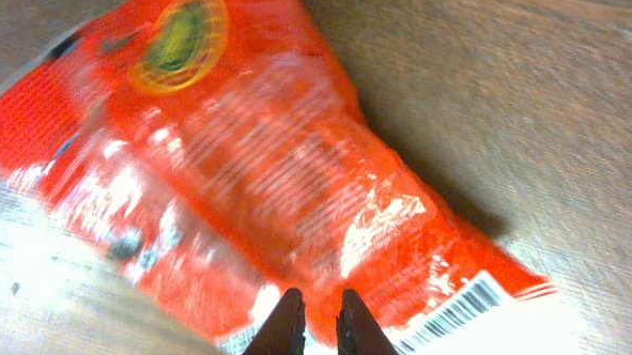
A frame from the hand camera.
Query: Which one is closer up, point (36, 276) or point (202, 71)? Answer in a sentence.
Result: Point (36, 276) and point (202, 71) differ in depth, and the closer of them is point (202, 71).
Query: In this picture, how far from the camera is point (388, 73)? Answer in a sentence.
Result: The camera is separated from point (388, 73) by 11.3 cm.
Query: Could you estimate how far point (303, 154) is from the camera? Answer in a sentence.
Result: Point (303, 154) lies at roughly 10.7 cm from the camera.
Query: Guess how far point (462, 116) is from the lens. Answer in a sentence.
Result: The depth at point (462, 116) is 11.4 cm.
